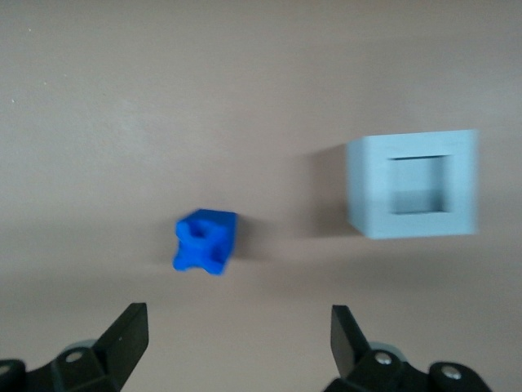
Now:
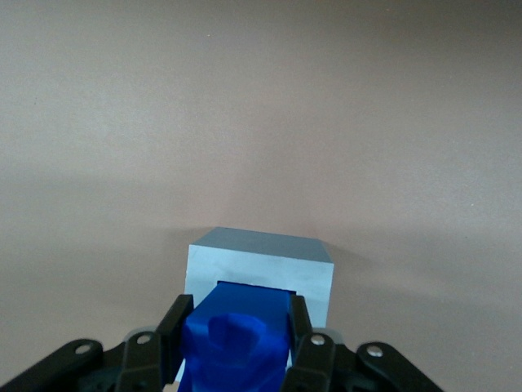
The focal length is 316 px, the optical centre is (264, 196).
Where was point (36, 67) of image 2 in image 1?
[177, 51]
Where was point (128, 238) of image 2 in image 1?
[281, 170]
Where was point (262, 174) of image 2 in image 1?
[376, 94]
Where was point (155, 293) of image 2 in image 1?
[311, 208]
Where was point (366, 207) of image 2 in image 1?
[462, 102]
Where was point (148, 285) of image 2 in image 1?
[304, 203]
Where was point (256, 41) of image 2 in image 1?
out of view
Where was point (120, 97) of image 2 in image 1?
[250, 59]
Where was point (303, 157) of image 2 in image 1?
[406, 73]
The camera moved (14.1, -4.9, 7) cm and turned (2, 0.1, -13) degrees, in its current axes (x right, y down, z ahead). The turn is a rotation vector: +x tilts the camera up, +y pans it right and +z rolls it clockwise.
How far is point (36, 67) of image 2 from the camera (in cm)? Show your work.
Match in image 1: (177, 51)
Lens distortion: small
Corrected for the turn = (177, 51) rotated by (-2, -0.1, 13) degrees = (211, 48)
Disparity in x = 211 - 36 = 175 px
Pixels from centre = 211 - 264 = -53 px
Depth = (focal length × move right - pixels from centre × move ahead) / disparity = (316 × 14.1 - (-53) × 7) / 175 = (4455.6 - (-371)) / 175 = 4826.6 / 175 = 27.6 cm
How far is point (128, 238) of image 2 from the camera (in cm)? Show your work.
Match in image 1: (281, 170)
Lens distortion: small
Corrected for the turn = (281, 170) rotated by (-2, -0.1, 13) degrees = (285, 185)
Disparity in x = 285 - 128 = 157 px
Pixels from centre = 285 - 264 = 21 px
Depth = (focal length × move right - pixels from centre × move ahead) / disparity = (316 × 14.1 - 21 × 7) / 157 = (4455.6 - 147) / 157 = 4308.6 / 157 = 27.4 cm
